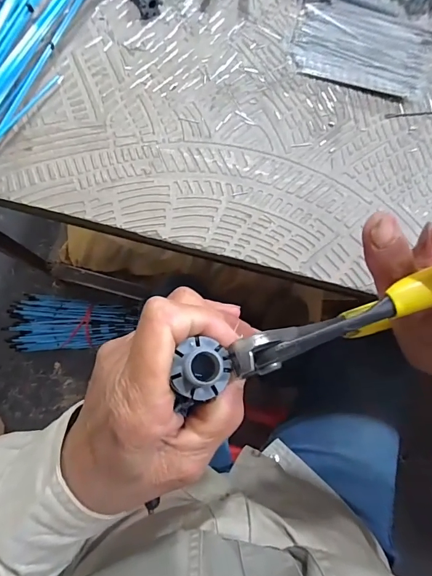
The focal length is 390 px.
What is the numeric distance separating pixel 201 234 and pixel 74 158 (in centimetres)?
12.9

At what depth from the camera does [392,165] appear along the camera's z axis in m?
0.350

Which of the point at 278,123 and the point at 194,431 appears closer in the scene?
the point at 194,431

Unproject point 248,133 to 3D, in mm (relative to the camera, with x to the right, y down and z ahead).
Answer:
(28, -139, 346)

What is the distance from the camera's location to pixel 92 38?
0.350 m

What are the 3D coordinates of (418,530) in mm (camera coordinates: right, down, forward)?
(504, 606, 1007)

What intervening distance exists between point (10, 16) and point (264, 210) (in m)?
0.267

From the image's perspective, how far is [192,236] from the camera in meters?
0.324

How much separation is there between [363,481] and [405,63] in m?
0.447

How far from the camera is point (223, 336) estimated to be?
15.9 cm

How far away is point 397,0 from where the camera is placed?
0.371 meters

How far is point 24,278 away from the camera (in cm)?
102.8

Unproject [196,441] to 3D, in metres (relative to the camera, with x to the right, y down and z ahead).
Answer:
(-0.009, 0.066, 0.168)

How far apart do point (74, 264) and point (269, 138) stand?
2.354 ft

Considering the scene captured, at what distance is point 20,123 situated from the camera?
0.329 metres

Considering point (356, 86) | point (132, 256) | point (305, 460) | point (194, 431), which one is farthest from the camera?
point (132, 256)

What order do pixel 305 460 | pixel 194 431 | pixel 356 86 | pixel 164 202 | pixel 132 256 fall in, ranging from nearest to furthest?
pixel 194 431 < pixel 164 202 < pixel 356 86 < pixel 305 460 < pixel 132 256

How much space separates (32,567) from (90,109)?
337 mm

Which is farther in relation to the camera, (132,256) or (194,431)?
(132,256)

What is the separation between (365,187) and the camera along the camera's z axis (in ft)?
1.132

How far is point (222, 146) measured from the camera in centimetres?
34.2

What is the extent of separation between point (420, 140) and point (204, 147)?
0.193 m

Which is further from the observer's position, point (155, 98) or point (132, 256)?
point (132, 256)
